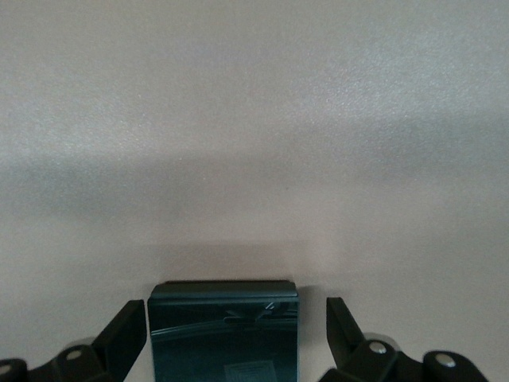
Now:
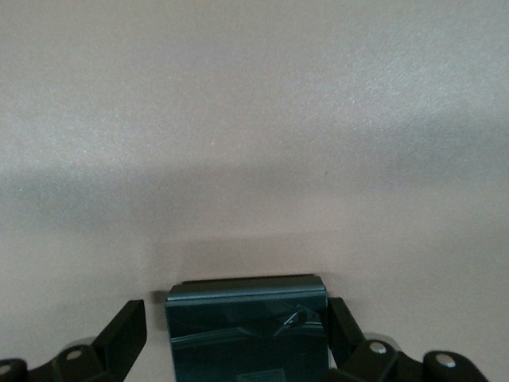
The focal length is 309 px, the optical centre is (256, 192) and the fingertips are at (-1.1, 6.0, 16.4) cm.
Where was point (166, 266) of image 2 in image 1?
[153, 263]
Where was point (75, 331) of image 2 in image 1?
[69, 324]
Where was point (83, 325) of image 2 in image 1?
[77, 318]
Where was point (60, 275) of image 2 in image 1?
[55, 267]
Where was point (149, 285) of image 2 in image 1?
[137, 280]
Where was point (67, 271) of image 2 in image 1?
[62, 263]
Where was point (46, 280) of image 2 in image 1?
[41, 272]
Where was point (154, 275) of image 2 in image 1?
[141, 271]
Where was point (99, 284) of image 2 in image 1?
[91, 277]
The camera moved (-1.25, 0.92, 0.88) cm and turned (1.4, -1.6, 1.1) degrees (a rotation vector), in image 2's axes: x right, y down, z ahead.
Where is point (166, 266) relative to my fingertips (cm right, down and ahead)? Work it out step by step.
Match in image 1: (153, 263)
Lens distortion: small
Corrected for the turn = (153, 263) rotated by (-1.4, 1.6, -1.1) degrees = (163, 272)
Parallax in y = 272 - 266 = 6 px, too small to triangulate
Estimated depth ≈ 14.4 cm
Right of the camera = (x - centre x) × depth / focal length = (166 - 256) × 14.4 / 309 = -4.2 cm
Down from the camera = (y - centre y) × depth / focal length = (266 - 192) × 14.4 / 309 = 3.4 cm
From the fingertips = (right, down, depth) - fingertips = (-4.2, 3.4, 14.4) - (-1.1, 6.0, 16.4) = (-3.1, -2.6, -2.0) cm
Would closing now pinch that exact spot? no
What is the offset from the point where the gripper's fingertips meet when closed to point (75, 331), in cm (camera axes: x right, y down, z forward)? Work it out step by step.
Match in image 1: (69, 324)
Lens distortion: small
Corrected for the turn = (69, 324) rotated by (-1.4, 1.6, -1.1) degrees = (81, 334)
Parallax in x = 81 - 75 = 6 px, too small to triangulate
Estimated depth ≈ 15.0 cm
Right of the camera ≈ -8.9 cm
Down from the camera ≈ 6.9 cm
From the fingertips = (right, down, depth) - fingertips = (-8.9, 6.9, 15.0) - (-1.1, 6.0, 16.4) = (-7.8, 0.9, -1.4) cm
Would closing now pinch that exact spot? no
